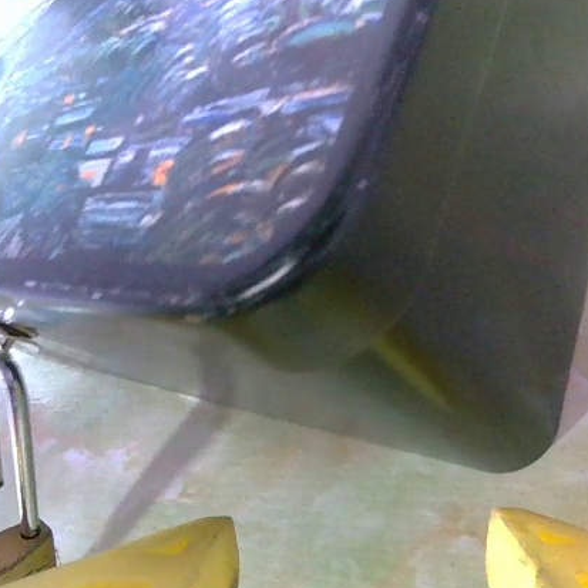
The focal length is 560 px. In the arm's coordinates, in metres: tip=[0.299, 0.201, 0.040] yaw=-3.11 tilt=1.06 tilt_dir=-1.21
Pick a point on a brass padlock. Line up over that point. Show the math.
Brass padlock: at (20, 550)
Spot straight below the gripper: (435, 559)
Offset right in the picture ≈ -0.106 m
Offset up in the picture ≈ 0.008 m
Picture right, in the arm's axes = (cos(yaw), sin(yaw)) = (cos(-3.11), sin(-3.11)) = (-1.000, -0.032)
Picture up, in the arm's axes = (-sin(yaw), cos(yaw)) = (0.032, -1.000)
Move = offset right * picture right + offset up * picture up = -0.106 * (-1.000, -0.032) + 0.008 * (0.032, -1.000) = (0.106, -0.005) m
Goal = tip + move = (0.299, 0.201) + (0.106, -0.005) = (0.405, 0.196) m
Length of the move = sqrt(0.106^2 + (-0.005)^2) = 0.106 m
Lined up already (within 0.02 m)? 0.106 >= 0.02, so no
